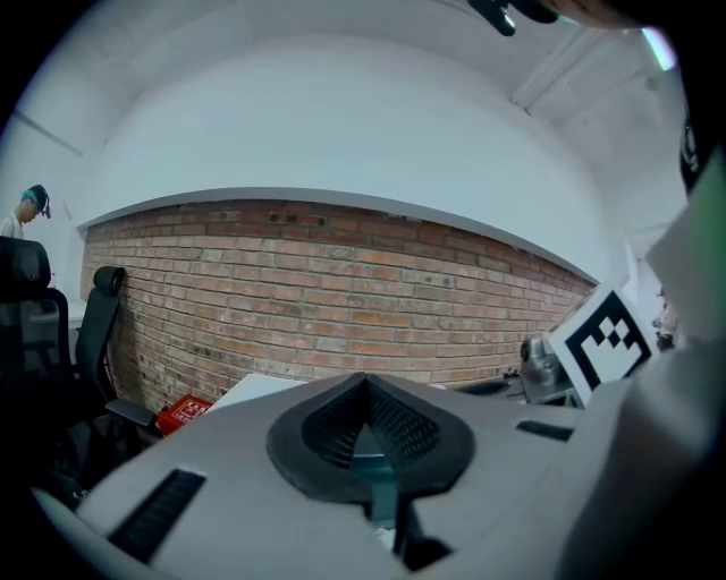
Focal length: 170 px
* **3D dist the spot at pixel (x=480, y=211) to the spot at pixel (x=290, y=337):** 87 cm
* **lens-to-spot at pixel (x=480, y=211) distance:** 55 cm
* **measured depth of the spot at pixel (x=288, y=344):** 60 cm
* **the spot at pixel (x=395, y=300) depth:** 65 cm
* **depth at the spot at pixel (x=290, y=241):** 61 cm
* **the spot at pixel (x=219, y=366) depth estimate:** 56 cm
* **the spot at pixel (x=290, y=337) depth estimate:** 60 cm
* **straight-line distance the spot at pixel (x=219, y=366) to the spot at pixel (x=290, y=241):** 61 cm
